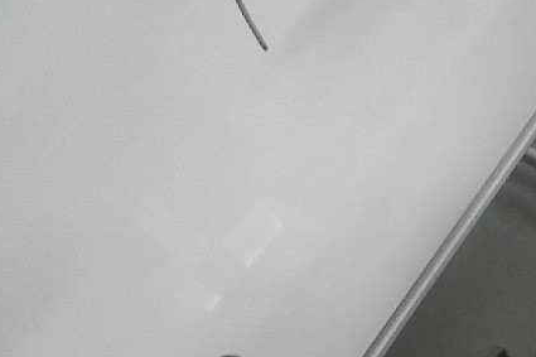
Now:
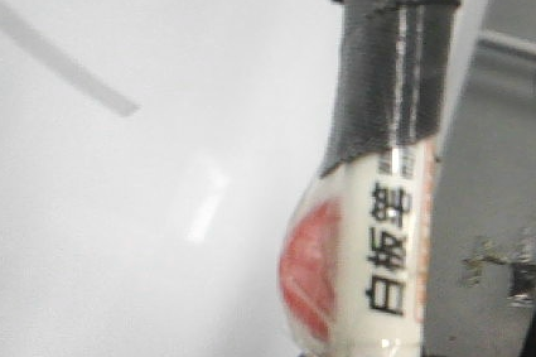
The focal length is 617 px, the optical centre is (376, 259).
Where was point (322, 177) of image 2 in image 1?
moved
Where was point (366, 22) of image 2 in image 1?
moved
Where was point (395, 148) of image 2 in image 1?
out of view
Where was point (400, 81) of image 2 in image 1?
out of view
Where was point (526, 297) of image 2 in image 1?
out of view
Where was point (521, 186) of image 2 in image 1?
out of view
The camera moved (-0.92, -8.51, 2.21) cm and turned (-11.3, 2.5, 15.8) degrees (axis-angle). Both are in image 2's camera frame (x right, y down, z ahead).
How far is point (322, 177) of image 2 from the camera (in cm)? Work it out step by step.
In image 1: it moved, so can't triangulate
Depth by eye: about 11.0 cm
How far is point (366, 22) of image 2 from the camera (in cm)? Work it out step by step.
In image 1: it moved, so can't triangulate
Depth by eye: about 10.3 cm
